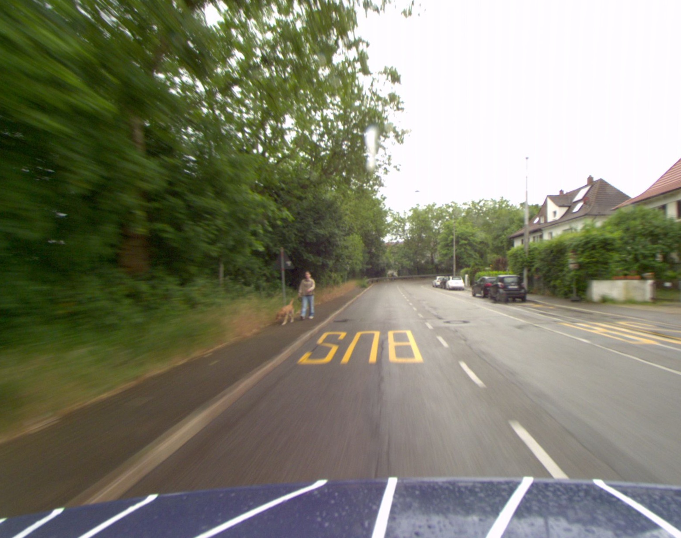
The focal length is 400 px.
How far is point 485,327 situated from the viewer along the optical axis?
39.6 ft

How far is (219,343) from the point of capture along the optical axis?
28.8 feet

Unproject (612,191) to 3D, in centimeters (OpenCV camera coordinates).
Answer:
(2915, -826, 3933)

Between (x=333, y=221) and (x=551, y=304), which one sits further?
(x=333, y=221)

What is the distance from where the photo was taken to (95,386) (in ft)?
19.2

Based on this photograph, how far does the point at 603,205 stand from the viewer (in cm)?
3792

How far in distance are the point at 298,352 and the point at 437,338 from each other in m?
3.65

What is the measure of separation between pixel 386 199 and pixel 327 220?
141 feet

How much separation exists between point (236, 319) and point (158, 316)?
209cm

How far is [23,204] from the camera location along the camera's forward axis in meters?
5.83

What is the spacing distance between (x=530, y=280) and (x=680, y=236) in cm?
937

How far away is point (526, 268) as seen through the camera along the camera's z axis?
27105mm

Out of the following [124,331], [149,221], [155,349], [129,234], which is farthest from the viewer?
[149,221]

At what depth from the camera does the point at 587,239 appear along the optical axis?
18.5 metres

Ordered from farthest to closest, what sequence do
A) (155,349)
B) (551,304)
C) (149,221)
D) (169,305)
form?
(551,304) > (149,221) > (169,305) > (155,349)

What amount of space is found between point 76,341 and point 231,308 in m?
5.17

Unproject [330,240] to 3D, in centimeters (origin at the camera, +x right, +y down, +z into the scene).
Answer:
(-36, -148, 2148)

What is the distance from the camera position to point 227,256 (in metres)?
12.2

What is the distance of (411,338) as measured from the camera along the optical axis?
10386 mm

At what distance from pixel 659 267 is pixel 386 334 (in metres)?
19.8

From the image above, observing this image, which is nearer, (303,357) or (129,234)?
(303,357)

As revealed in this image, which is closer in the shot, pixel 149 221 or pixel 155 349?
pixel 155 349

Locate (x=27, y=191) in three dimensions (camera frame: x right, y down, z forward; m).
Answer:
(-4.47, -1.12, 6.55)
